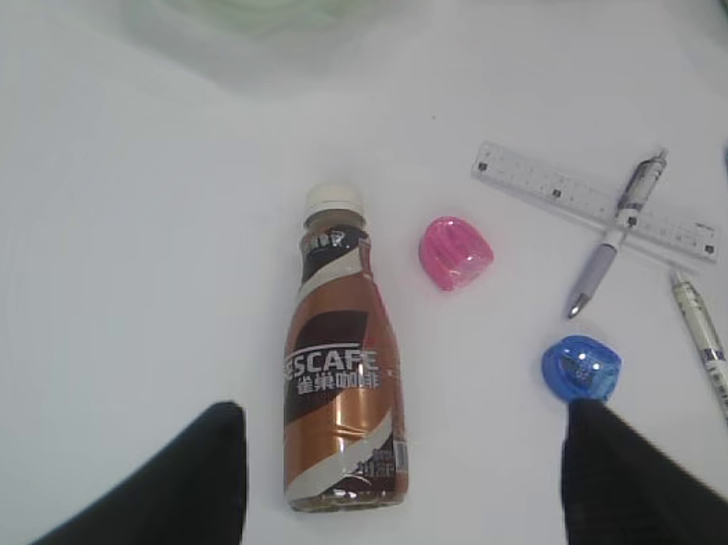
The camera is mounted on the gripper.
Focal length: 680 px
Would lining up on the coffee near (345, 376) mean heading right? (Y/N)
N.
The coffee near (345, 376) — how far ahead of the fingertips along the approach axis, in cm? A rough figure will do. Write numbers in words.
Seventeen centimetres.
